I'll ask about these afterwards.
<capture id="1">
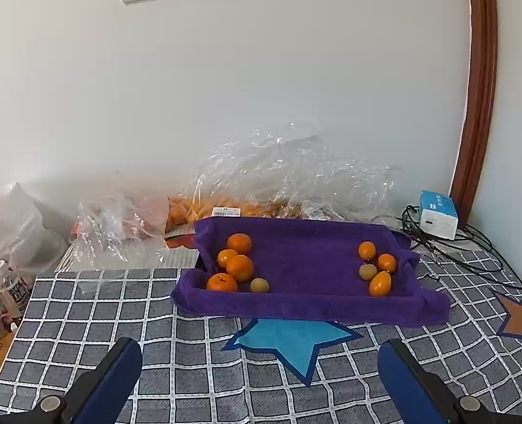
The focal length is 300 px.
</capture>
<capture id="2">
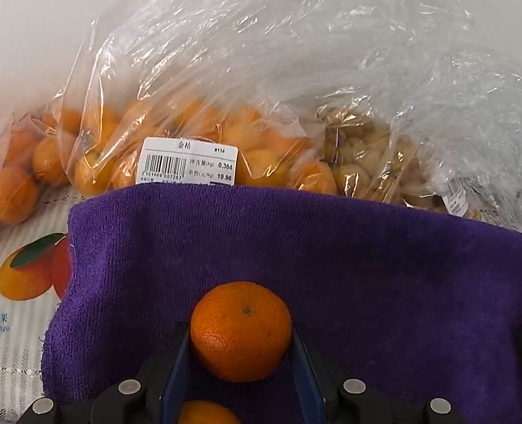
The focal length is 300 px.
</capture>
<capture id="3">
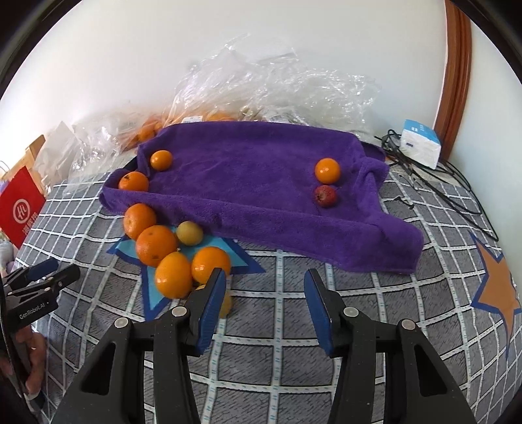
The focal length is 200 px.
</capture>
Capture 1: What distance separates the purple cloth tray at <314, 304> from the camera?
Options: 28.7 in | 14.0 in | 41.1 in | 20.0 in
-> 14.0 in
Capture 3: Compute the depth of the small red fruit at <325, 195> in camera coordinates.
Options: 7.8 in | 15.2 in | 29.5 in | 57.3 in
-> 7.8 in
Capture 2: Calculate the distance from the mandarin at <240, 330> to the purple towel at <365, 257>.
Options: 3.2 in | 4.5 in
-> 3.2 in
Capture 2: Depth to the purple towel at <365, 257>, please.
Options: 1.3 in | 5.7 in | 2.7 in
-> 5.7 in
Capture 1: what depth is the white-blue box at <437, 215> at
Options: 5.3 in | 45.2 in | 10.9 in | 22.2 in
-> 22.2 in
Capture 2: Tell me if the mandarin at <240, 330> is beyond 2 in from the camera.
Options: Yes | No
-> Yes
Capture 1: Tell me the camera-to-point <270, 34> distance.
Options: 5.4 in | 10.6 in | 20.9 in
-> 20.9 in
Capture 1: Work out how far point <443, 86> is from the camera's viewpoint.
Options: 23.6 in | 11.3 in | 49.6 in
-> 23.6 in
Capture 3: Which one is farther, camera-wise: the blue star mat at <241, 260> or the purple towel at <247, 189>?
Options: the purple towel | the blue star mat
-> the purple towel
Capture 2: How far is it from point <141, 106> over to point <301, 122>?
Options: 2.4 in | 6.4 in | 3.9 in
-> 3.9 in
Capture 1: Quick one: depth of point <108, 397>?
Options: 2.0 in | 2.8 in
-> 2.8 in
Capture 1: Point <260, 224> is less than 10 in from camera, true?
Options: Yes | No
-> No
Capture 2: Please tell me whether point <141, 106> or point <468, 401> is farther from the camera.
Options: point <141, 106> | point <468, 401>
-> point <141, 106>
